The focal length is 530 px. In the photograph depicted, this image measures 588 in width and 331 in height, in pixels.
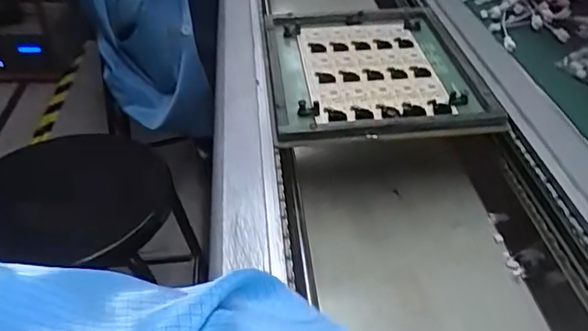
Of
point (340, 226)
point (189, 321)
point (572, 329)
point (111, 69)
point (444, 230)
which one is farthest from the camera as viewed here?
point (111, 69)

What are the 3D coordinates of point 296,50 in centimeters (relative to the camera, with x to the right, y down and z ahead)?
(0.4, -13.2, 61.1)

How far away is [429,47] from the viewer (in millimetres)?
578

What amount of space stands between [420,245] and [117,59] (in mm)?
940

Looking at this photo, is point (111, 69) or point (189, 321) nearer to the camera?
point (189, 321)

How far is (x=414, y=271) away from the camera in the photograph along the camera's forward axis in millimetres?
491

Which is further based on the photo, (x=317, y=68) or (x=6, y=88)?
(x=6, y=88)

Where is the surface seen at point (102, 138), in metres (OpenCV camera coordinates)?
(-0.339, -0.047, 0.963)

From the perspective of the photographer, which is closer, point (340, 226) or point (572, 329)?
point (572, 329)

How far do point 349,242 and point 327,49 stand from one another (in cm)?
21.0

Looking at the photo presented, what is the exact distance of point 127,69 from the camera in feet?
4.028

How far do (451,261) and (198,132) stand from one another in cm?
103.6

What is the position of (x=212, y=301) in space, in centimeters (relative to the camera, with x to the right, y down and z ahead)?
(-3.5, 5.8, 23.0)

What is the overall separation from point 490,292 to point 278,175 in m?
0.215

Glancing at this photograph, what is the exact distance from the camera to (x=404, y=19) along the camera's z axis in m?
0.633

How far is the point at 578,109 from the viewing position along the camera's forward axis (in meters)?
0.478

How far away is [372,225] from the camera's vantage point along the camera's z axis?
54.7 centimetres

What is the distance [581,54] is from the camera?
20.57 inches

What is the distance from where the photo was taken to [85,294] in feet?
0.748

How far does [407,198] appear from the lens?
1.811 ft

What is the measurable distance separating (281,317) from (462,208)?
31.3cm

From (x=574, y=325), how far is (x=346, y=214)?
0.238 meters

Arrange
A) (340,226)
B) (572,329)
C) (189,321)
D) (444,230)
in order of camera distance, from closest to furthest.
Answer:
(189,321), (572,329), (444,230), (340,226)
